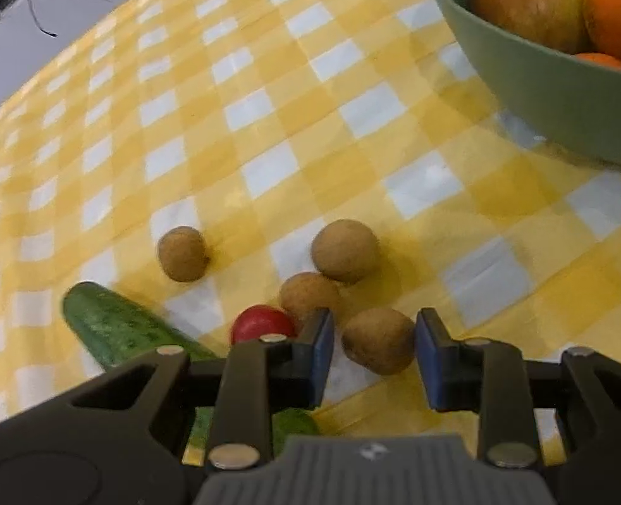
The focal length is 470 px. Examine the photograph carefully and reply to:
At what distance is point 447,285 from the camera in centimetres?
18.2

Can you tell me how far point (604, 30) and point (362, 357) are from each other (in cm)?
16.2

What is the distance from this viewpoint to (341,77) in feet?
0.848

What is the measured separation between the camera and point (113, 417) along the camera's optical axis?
6.8cm

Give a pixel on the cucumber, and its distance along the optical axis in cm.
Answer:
(128, 328), 19.2 cm

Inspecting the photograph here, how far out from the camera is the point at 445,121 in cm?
21.6

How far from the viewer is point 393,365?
6.51 inches

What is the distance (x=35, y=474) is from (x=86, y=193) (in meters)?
0.292

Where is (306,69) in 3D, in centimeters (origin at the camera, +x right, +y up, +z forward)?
(-0.4, 11.1, 27.4)

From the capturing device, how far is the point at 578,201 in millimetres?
172

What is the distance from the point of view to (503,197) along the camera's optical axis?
187 mm

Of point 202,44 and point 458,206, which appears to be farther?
point 202,44

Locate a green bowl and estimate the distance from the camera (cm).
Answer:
[583,111], 13.2 cm

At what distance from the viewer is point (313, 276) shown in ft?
0.618

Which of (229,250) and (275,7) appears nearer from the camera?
(229,250)

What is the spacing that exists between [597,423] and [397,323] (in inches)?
4.24

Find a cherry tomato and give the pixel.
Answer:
(263, 324)

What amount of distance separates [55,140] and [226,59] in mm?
180

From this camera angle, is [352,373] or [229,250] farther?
[229,250]

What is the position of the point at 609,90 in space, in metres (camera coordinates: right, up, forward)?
(0.087, 0.046, 0.113)
